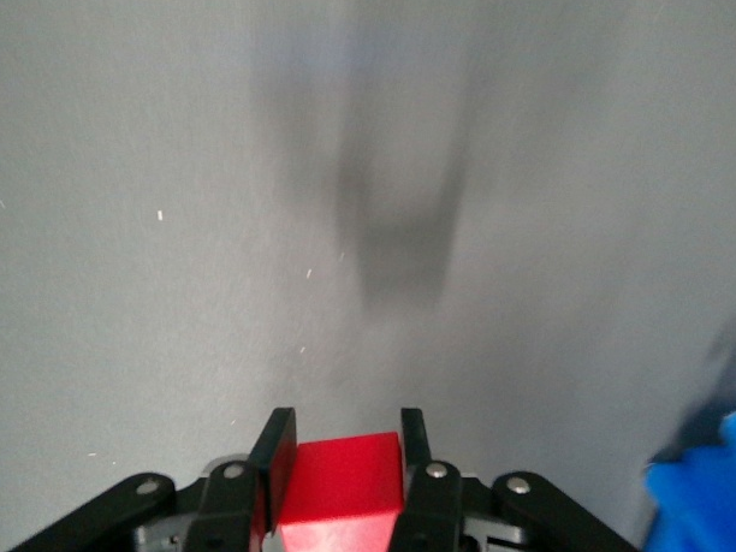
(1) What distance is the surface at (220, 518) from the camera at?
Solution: Depth: 3.7 inches.
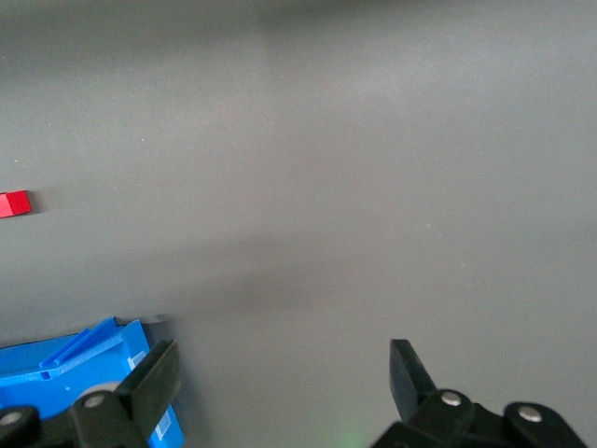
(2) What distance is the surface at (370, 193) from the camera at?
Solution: Depth: 21.6 inches.
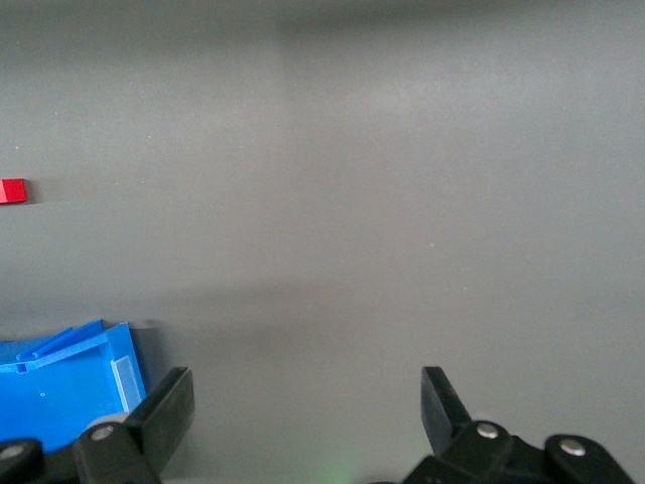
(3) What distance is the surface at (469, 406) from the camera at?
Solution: Depth: 25.3 inches.
